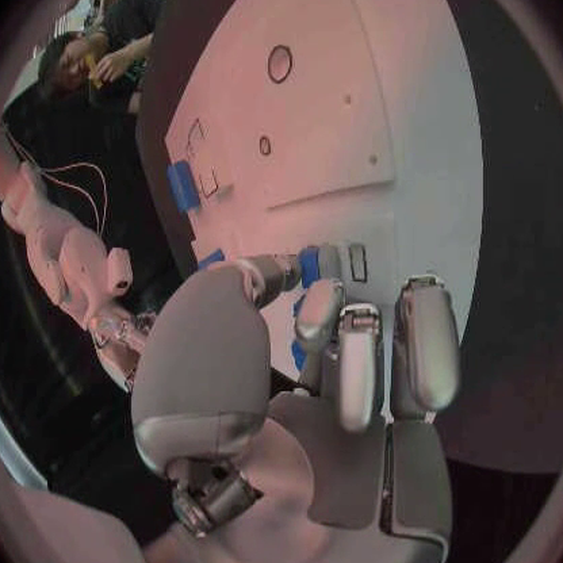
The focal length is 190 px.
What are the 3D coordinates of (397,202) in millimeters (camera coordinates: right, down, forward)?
(63, -36, 87)

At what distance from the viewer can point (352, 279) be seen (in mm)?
126

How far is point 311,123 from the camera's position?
96 millimetres

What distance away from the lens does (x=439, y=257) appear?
82 millimetres

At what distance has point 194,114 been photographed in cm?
16.3

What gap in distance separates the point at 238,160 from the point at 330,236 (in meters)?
0.096

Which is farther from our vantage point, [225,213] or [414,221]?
[225,213]

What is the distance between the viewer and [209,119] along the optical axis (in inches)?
5.96

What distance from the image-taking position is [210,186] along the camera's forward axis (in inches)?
7.42

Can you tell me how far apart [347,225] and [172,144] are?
0.268 m

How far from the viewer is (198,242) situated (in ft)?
0.896

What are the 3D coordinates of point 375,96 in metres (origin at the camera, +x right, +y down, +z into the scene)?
(0.047, -0.076, 0.070)

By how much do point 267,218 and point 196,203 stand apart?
124 millimetres

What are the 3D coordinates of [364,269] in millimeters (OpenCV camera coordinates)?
(56, -6, 117)

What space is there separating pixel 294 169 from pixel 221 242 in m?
0.139

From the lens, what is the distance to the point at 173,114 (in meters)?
0.191

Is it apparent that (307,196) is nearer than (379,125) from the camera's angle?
No

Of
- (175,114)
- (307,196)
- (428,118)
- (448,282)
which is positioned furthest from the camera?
(175,114)

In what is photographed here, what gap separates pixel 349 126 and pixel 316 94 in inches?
1.04

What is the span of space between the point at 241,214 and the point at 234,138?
0.191ft

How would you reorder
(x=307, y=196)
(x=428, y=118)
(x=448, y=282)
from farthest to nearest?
1. (x=307, y=196)
2. (x=448, y=282)
3. (x=428, y=118)

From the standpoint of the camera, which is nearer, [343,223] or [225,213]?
[343,223]

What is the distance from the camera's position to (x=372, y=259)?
0.110 meters
